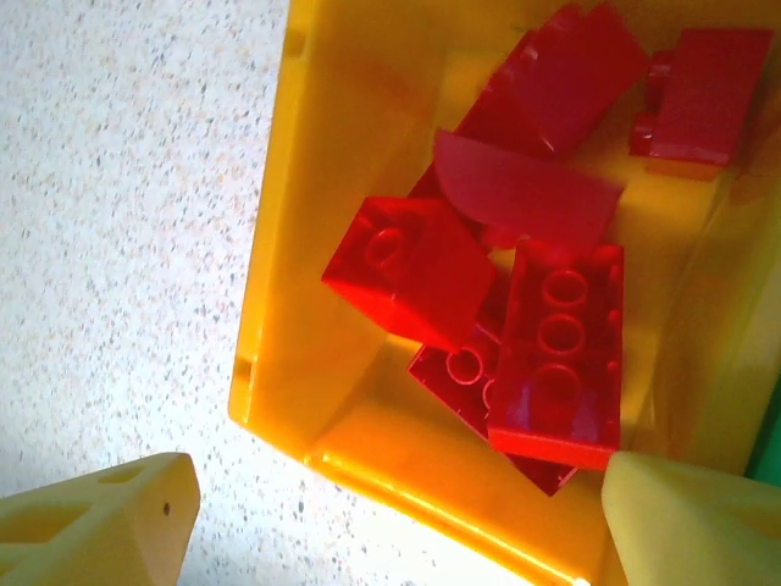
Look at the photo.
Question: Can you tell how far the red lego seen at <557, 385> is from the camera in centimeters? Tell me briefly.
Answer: Depth: 11.8 cm.

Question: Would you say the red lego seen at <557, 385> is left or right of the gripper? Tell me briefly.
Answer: Should be right.

